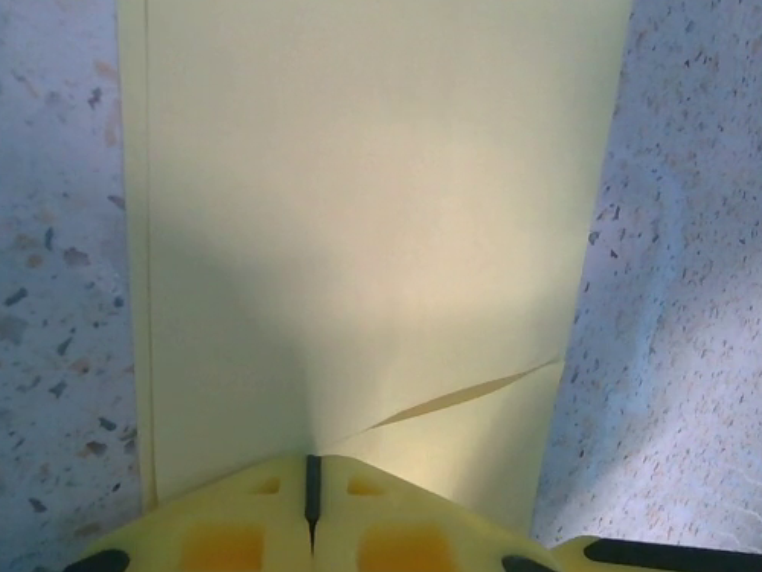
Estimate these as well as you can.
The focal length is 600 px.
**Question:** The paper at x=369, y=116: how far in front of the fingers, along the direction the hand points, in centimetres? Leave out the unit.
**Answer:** 1.8

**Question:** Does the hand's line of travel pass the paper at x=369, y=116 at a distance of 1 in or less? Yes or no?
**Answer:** no

